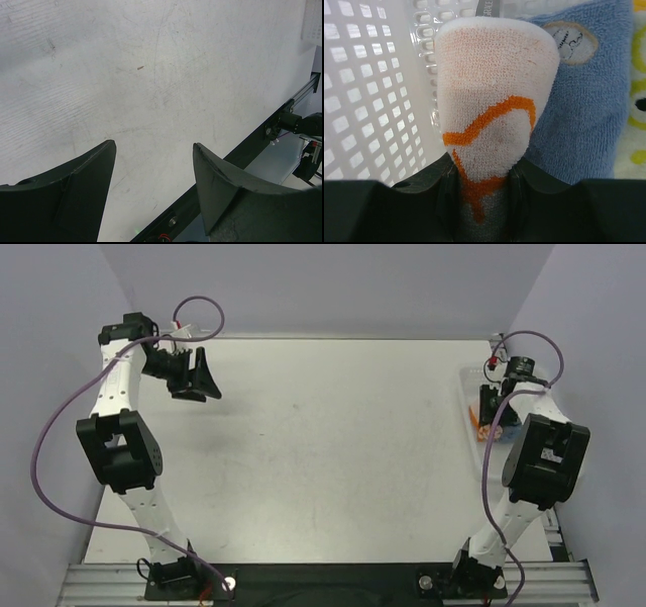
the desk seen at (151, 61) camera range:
12.5 inches.
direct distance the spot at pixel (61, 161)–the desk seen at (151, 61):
8.0 inches.
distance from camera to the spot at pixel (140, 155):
14.7 inches.
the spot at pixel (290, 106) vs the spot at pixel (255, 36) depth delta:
10.1 inches.
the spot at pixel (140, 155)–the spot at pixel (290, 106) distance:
25.0 inches.
